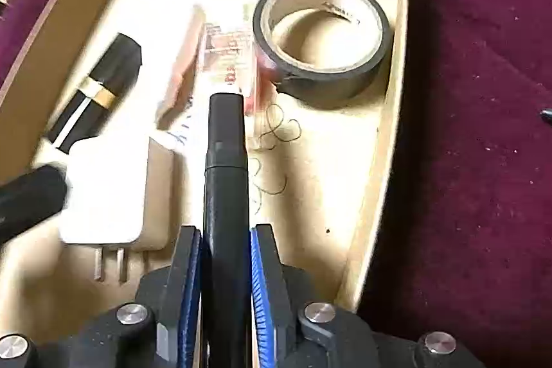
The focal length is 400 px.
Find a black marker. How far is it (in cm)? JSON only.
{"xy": [80, 121], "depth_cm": 20.1}
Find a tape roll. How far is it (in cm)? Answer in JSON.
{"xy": [319, 86], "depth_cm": 15.5}
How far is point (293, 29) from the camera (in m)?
0.185
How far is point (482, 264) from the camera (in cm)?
11.9
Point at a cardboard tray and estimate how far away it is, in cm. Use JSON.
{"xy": [319, 181], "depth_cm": 15.6}
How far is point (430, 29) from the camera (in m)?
0.162
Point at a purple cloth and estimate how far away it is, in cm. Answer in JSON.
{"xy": [516, 271], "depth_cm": 11.2}
